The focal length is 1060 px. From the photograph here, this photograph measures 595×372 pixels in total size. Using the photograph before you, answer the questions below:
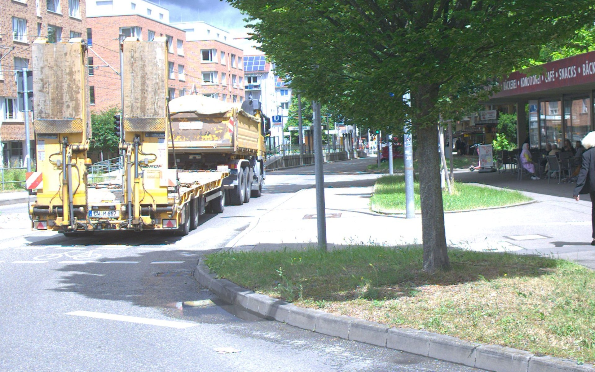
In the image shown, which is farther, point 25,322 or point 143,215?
point 143,215

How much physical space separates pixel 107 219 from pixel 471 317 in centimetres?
1030

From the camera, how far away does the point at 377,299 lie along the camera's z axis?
9.84 m

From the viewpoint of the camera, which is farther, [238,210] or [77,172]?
[238,210]

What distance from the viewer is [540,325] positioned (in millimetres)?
8411

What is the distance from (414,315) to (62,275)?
675 cm

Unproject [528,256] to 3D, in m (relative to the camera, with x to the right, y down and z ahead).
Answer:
(3.04, 0.96, 13.86)

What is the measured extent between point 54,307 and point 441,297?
167 inches

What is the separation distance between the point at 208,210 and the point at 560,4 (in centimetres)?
1340

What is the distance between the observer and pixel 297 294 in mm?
10169

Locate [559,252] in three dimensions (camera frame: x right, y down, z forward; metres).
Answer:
(3.55, 0.94, 14.24)

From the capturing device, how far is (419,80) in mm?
9924

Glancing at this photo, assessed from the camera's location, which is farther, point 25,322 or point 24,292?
point 24,292

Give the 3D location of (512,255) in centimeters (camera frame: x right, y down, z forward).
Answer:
(272, 91, 1328)

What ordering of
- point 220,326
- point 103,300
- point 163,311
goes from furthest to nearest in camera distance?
point 103,300, point 163,311, point 220,326

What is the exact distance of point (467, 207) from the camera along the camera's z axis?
22229mm

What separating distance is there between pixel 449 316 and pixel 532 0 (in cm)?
300

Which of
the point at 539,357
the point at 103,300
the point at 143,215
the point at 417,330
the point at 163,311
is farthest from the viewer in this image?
the point at 143,215

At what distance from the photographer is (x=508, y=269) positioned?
1175cm

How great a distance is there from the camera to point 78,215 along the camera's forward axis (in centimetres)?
1783

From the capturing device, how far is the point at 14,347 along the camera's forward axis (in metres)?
9.08

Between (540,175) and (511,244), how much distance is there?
23561 millimetres

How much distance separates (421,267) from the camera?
1211cm
